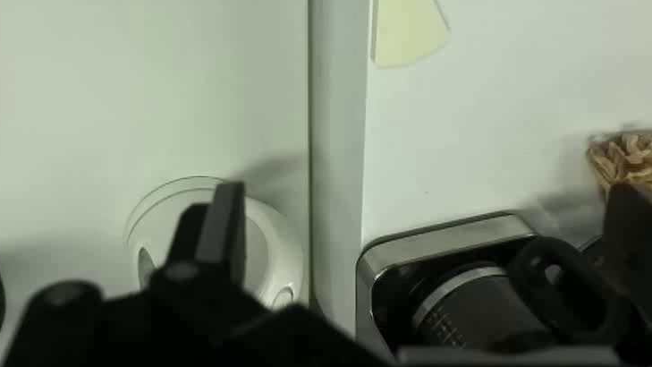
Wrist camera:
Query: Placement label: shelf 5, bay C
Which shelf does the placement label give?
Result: The label gives shelf 5.
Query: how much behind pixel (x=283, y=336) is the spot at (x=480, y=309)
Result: ~58.4 centimeters
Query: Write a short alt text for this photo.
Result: Gripper over appliances on white surfaces
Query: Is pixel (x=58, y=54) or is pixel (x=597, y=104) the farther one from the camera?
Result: pixel (x=597, y=104)
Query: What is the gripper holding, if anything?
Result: Nothing that can be seen
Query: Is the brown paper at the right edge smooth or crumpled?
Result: Crumpled
